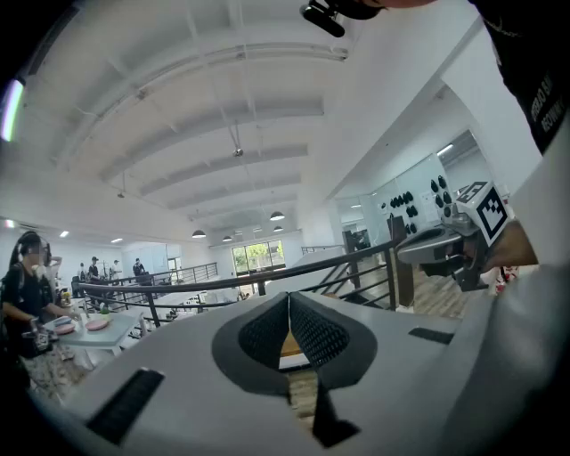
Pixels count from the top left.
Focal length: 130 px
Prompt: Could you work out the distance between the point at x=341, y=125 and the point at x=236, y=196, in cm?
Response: I get 418.2 cm.

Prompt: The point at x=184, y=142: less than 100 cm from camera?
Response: no

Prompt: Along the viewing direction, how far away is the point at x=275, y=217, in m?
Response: Its depth is about 4.593 m.

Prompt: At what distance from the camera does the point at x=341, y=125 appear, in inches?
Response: About 69.9 in from the camera.

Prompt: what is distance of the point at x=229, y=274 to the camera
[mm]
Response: 6217 mm from the camera.

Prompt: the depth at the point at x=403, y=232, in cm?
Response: About 130.0 cm.

